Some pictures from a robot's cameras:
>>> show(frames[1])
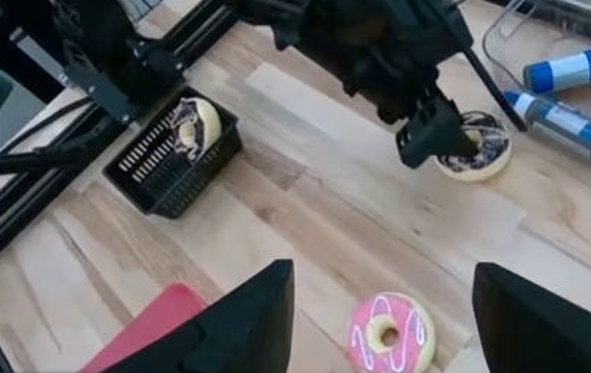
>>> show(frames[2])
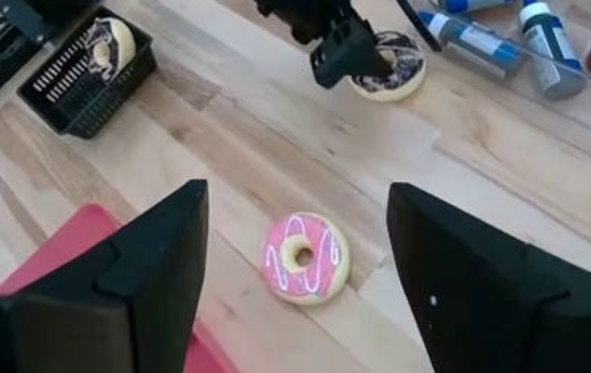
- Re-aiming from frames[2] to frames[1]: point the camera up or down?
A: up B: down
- A
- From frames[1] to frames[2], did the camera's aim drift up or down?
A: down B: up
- A
